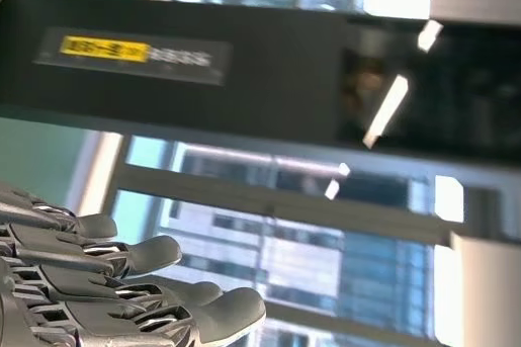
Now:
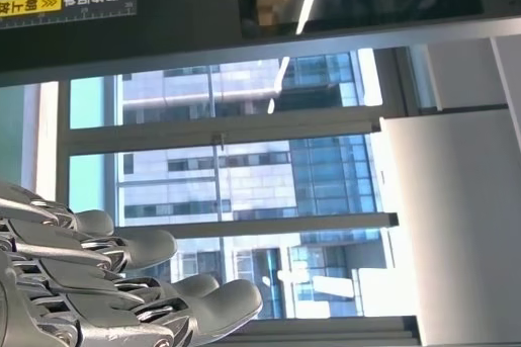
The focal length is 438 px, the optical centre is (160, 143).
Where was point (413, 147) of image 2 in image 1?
[488, 276]
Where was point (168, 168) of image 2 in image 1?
[213, 222]
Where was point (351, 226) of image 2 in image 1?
[393, 340]
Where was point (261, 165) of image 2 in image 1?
[309, 244]
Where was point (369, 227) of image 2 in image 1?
out of view
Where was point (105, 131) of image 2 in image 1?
[160, 174]
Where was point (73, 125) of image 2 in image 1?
[130, 161]
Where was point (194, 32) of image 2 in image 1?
[282, 120]
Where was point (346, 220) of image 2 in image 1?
[389, 333]
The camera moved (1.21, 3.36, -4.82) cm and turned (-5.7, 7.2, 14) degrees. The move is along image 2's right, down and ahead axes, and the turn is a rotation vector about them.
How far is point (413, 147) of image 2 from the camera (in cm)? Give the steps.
In image 1: (488, 276)
Lens distortion: too large to triangulate
Estimated depth ≈ 218.5 cm
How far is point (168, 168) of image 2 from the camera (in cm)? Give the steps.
In image 1: (213, 222)
Lens distortion: small
With the camera's turn undone = (213, 222) rotated by (5.7, -7.2, -14) degrees = (170, 169)
Parallax in x = 170 − 168 = 2 px, too small to triangulate
Estimated depth ≈ 245.8 cm
